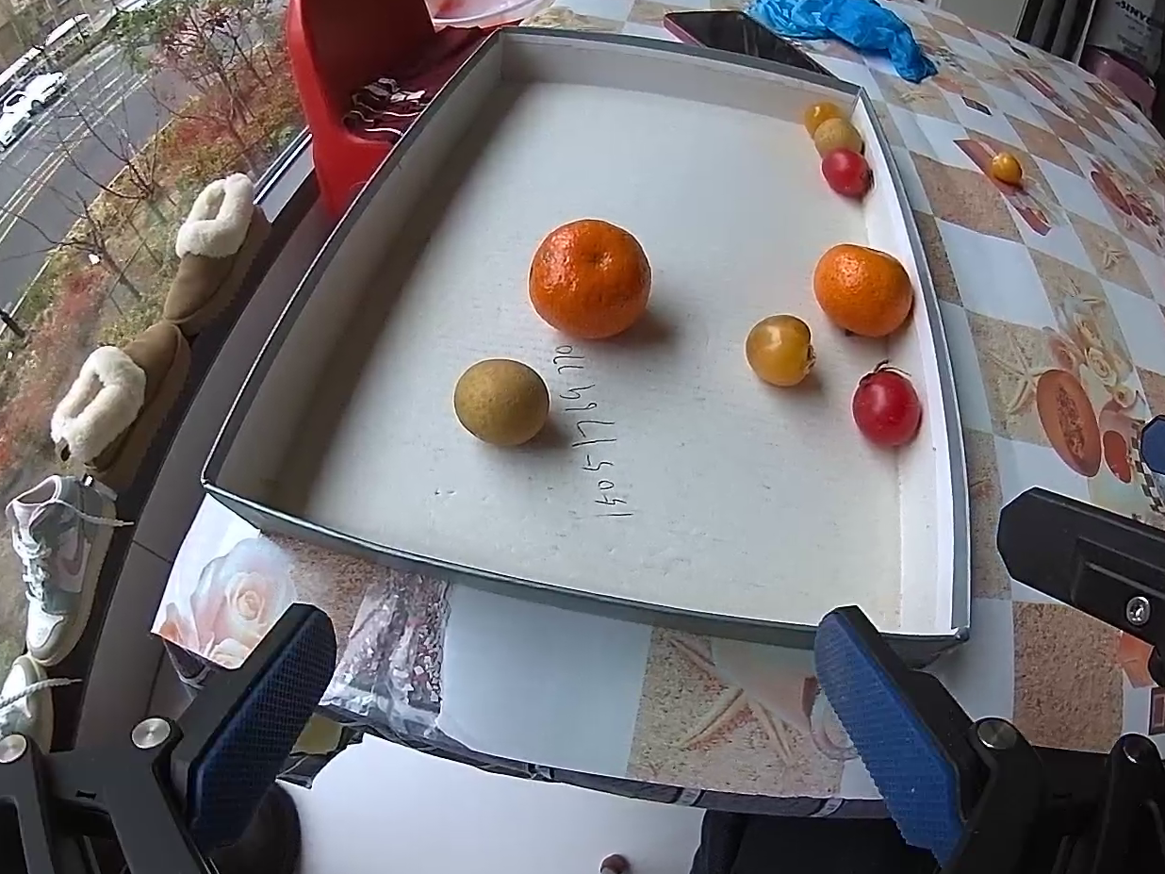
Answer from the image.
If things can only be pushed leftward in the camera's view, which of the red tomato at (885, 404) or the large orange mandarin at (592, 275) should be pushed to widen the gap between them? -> The large orange mandarin
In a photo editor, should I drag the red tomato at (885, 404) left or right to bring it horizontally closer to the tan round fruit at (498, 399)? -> Left
